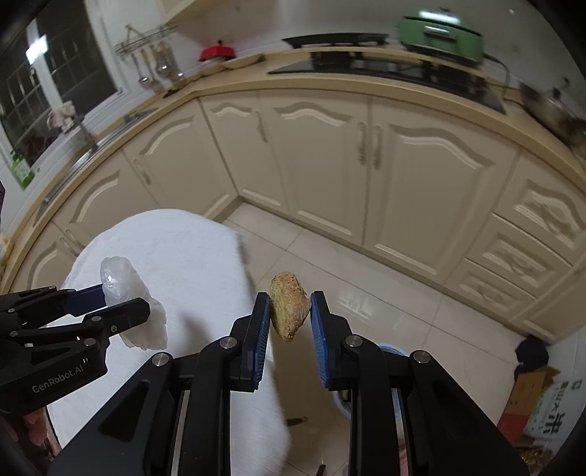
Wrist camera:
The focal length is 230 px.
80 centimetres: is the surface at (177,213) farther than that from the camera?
No
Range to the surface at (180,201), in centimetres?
99.2 centimetres
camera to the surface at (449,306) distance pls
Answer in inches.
29.5 inches
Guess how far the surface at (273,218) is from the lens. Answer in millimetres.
1231 millimetres
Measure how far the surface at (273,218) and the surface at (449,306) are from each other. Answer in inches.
38.9 inches
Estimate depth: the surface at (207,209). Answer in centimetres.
115.9 centimetres
